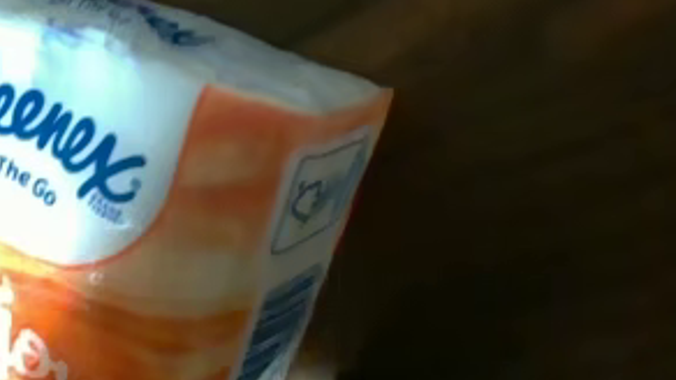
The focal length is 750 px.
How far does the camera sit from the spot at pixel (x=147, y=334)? Roughly 7cm from the viewpoint.
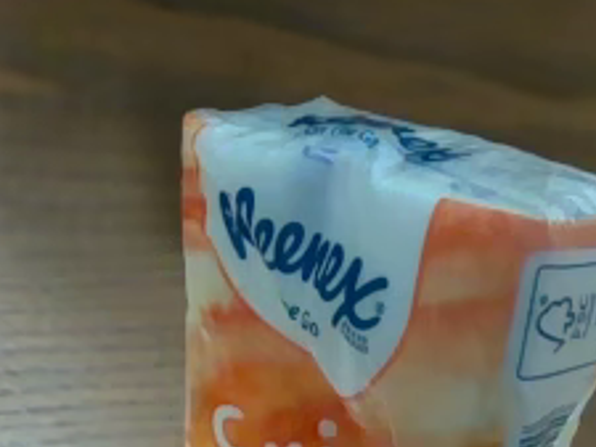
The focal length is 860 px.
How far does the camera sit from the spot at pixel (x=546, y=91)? Roughly 22cm from the viewpoint.
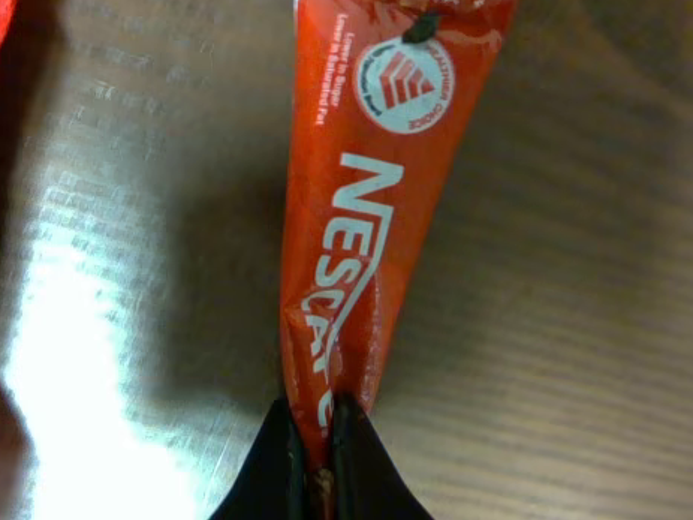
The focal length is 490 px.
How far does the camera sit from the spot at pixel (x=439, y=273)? Roughly 10cm from the viewpoint.
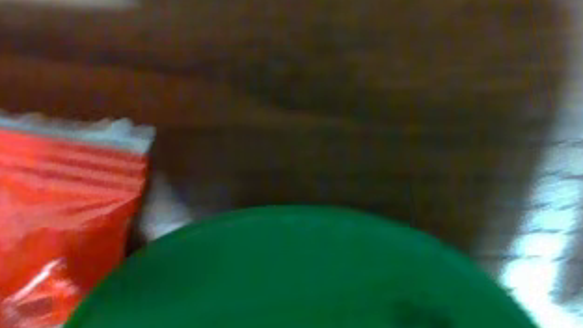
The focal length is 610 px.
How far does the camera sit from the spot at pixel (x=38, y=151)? Roughly 8cm from the viewpoint.
